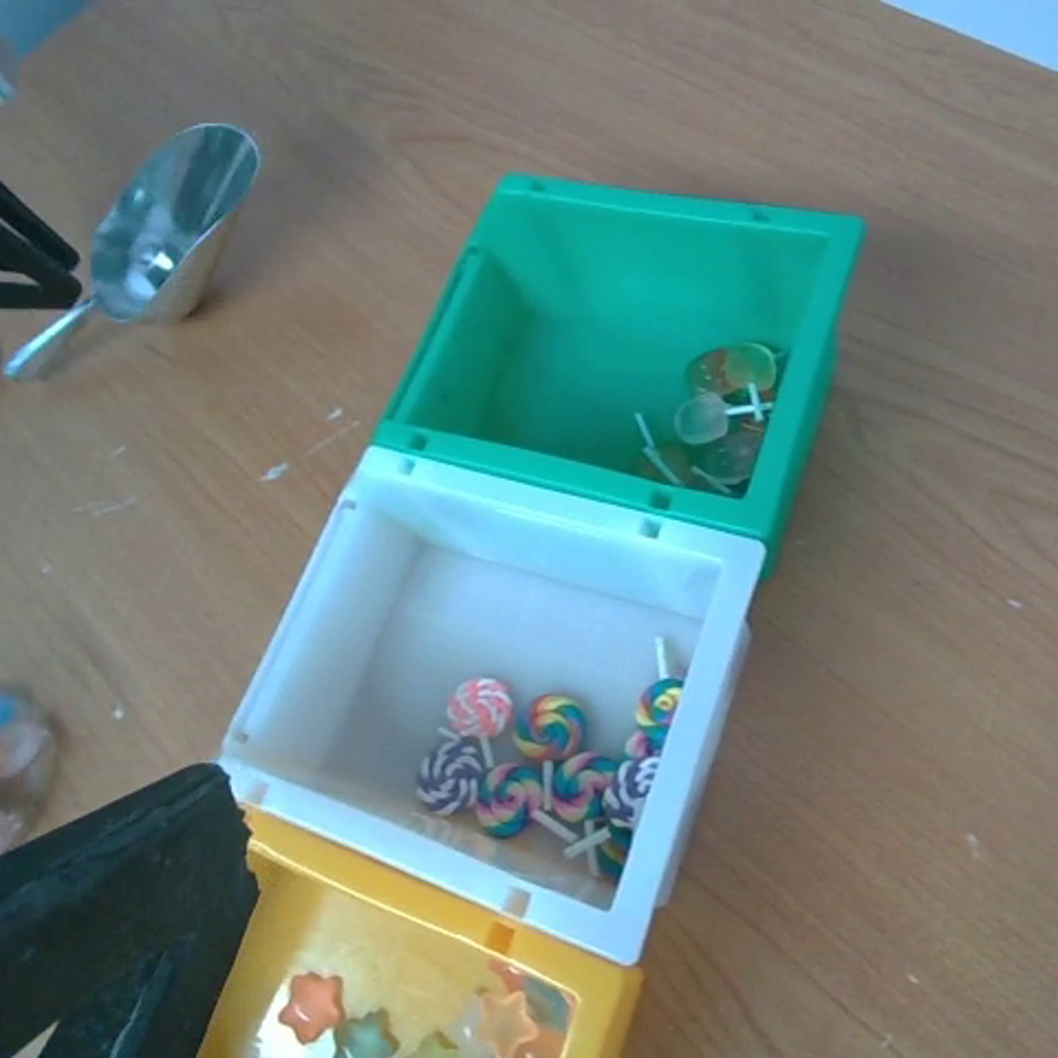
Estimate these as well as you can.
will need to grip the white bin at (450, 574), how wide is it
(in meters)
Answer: 0.12 meters.
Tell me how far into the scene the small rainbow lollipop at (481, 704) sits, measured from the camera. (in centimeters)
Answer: 33 centimeters.
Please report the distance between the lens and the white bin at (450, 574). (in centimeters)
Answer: 36 centimeters.
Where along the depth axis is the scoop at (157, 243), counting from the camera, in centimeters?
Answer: 43 centimeters.
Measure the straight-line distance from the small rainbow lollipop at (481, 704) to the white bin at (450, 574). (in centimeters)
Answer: 6 centimeters.
